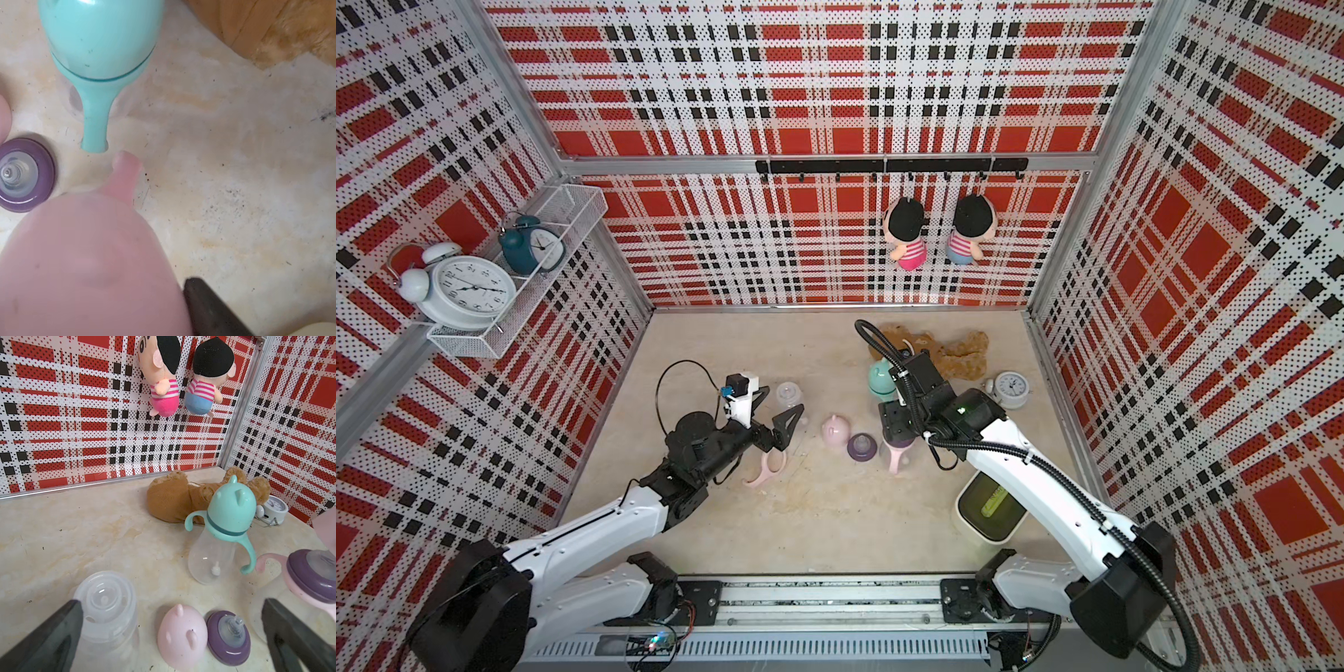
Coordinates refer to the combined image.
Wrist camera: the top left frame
From this vantage point, how far off is pixel (213, 229)? Use inches. Roughly is fine.
Answer:
13 inches.
Between pixel (8, 60) and pixel (113, 26), how far is it? Use inches. Roughly is fine.
Answer:
8 inches.
Are the camera and pixel (211, 43) less than 9 inches apart?
Answer:
No.
What's the depth to pixel (222, 0)? Use inches. Roughly is fine.
Answer:
10 inches.
Please tell me the depth of pixel (212, 215) as seen from the camera. Use inches. Roughly is fine.
Answer:
13 inches.
Is pixel (8, 60) in excess of 8 inches from the lens?
Answer:
Yes.
Tell me the distance from the camera to pixel (281, 210). Use inches. Roughly is fine.
Answer:
13 inches.
What distance separates pixel (113, 26) from the camera? Use inches. Roughly is fine.
Answer:
5 inches.
